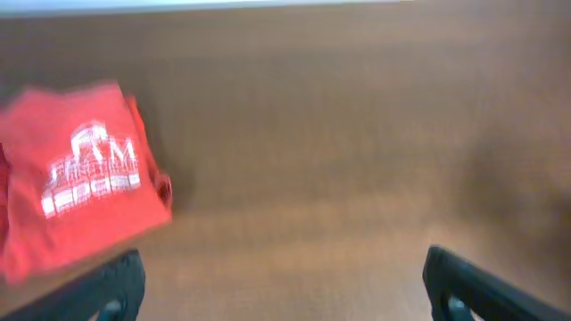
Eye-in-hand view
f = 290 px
The side offset from the fingertips to the red garment at x=86, y=177 works out to 204 mm to the left.
Looking down the gripper's axis, the fingertips are behind the red garment at x=86, y=177 by 184 mm.
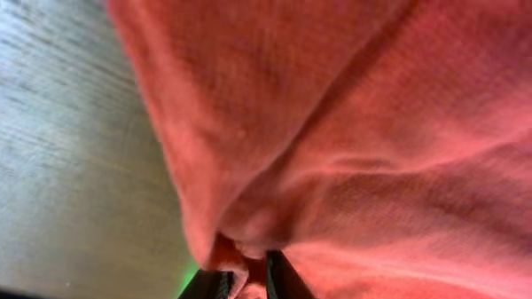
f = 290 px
The side offset from the fingertips to the red garment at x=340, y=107 works out to 18 mm to the right.
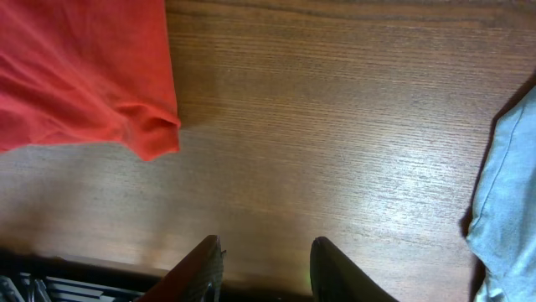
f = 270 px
The side offset from the fingertips to the cloth at x=501, y=238 works out to 202 mm to the right.
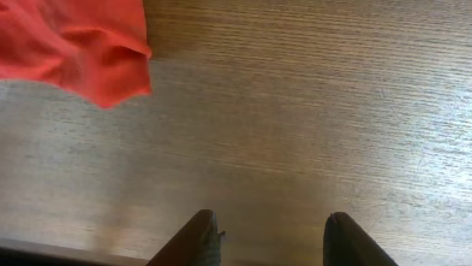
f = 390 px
The side offset from the fingertips to the red garment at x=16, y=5 works out to 151 mm to the left.
